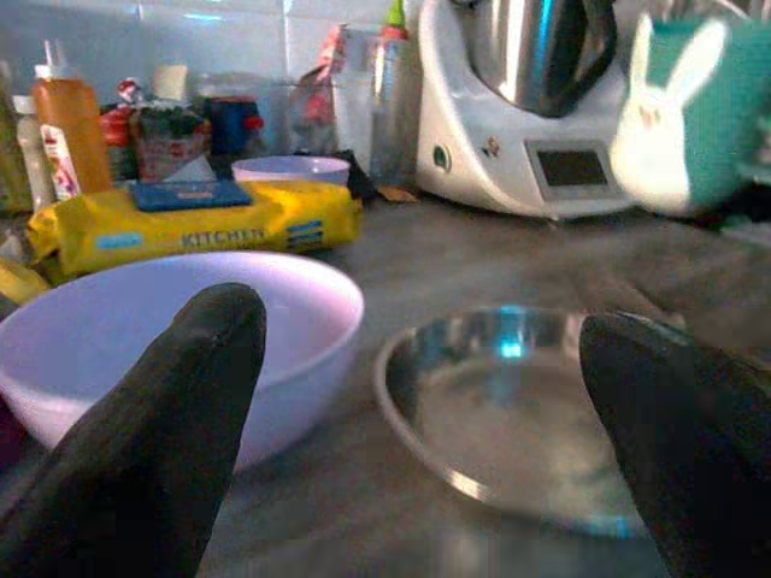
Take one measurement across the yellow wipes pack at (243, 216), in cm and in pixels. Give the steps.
True size ≈ 25.2 cm
Edge pixels: (29, 239), (359, 205)
Size in the image = √((359 - 29)² + (239 - 205)²) = 332 px
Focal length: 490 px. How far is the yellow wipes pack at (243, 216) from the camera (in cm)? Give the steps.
Depth = focal length · true size / size in the image = 490 · 25.2 / 332 = 37.2 cm
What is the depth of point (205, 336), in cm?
7.5
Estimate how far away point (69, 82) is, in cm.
43.4
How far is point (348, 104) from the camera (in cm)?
66.8
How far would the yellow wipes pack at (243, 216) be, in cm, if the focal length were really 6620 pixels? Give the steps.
Depth = focal length · true size / size in the image = 6620 · 25.2 / 332 = 502.5 cm
